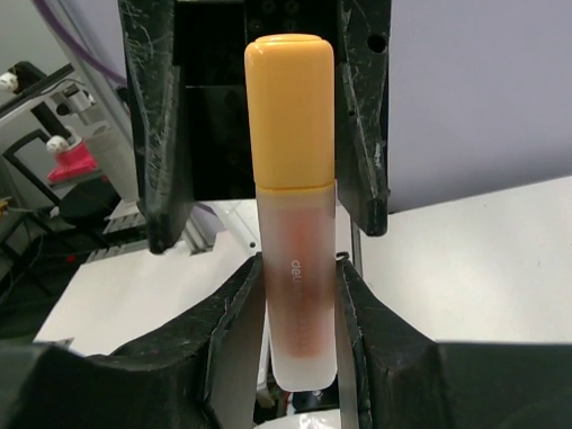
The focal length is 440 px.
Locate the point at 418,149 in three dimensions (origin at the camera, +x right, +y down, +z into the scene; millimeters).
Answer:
(225, -111, 737)

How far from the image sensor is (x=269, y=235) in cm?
13.7

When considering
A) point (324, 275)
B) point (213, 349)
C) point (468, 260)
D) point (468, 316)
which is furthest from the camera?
point (468, 260)

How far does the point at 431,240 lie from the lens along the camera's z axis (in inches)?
27.06

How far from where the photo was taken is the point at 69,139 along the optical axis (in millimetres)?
1373

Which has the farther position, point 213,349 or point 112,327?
point 112,327

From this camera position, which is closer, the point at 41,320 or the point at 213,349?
the point at 213,349

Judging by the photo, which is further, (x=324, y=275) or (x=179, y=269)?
(x=179, y=269)

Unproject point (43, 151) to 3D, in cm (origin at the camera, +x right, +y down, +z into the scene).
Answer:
(-96.3, -25.1, 181.5)

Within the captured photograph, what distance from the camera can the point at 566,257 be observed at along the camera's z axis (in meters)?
0.572

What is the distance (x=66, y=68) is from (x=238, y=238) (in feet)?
1.894

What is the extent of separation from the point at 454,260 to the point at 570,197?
0.703ft

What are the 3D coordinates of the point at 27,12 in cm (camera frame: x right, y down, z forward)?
(-112.3, -87.9, 198.3)

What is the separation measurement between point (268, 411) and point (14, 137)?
2325mm

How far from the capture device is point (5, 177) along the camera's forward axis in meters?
2.475

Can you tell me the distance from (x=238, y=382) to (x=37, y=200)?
9.717ft

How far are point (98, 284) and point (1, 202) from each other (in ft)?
6.475

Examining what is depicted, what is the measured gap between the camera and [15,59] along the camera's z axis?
211.6 cm

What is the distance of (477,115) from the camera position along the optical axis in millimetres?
690

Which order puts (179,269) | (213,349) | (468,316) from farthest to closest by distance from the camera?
1. (179,269)
2. (468,316)
3. (213,349)

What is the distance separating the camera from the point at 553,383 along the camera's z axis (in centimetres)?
3.1

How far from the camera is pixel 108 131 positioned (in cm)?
103.4

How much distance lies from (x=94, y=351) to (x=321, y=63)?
76.9 cm
